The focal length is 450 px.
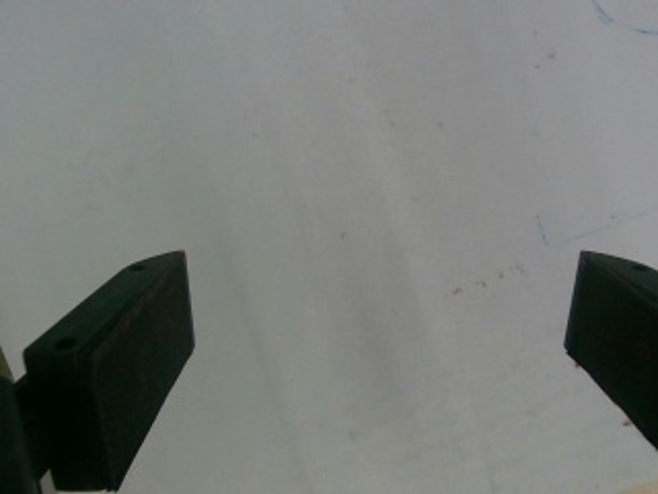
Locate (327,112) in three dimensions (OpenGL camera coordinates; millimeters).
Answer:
(0, 59, -196)

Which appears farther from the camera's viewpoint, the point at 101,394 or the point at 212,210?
the point at 212,210

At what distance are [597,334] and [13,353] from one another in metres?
0.233

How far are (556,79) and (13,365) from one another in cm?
27.7

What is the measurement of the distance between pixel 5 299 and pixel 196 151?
0.111m

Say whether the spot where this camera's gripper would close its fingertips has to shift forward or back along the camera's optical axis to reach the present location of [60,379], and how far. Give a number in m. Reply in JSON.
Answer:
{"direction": "back", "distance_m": 0.050}

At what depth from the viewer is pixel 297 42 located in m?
0.194

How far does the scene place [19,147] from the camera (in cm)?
19.9

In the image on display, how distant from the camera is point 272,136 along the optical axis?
0.197 meters

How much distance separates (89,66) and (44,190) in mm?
58

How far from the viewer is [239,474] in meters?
0.209

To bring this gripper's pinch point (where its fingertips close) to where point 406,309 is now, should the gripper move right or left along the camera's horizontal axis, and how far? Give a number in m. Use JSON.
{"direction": "right", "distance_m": 0.024}

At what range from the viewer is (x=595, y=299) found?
86 millimetres

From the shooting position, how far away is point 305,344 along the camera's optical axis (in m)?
0.204

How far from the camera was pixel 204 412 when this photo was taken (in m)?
0.207

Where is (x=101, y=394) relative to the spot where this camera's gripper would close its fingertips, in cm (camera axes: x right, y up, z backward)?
(-4.4, -1.5, 4.7)

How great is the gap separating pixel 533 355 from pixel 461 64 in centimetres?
13.5

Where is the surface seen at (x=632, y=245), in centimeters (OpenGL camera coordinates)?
(13.9, 0.0, -20.1)

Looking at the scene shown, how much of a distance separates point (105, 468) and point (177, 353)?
2.8cm

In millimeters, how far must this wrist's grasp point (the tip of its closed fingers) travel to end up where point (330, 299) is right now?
93

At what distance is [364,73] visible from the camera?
0.195m

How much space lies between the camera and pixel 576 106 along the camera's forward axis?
19.6 centimetres

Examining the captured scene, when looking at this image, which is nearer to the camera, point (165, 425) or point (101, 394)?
point (101, 394)

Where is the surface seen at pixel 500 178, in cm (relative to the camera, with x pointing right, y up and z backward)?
(7.7, 3.1, -19.9)
